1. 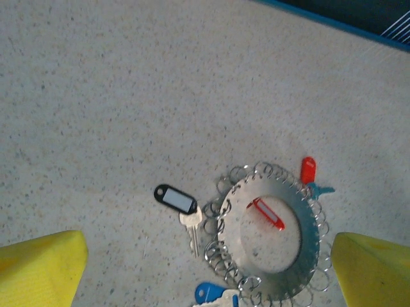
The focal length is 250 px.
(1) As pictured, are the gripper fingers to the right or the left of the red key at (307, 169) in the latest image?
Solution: Left
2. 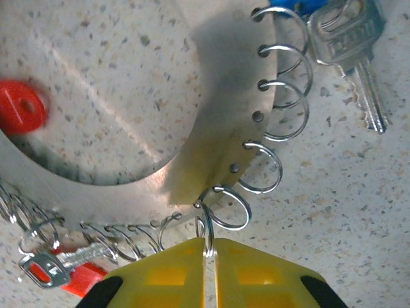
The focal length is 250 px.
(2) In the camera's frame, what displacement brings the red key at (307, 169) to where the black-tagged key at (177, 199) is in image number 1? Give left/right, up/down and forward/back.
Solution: 17.1 centimetres to the left / 2.6 centimetres down / 7.4 centimetres back
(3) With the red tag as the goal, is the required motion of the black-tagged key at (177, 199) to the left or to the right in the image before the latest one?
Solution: Right
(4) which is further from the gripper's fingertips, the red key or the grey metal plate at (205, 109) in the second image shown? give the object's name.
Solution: The red key
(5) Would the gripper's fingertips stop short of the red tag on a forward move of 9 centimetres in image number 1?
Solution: Yes
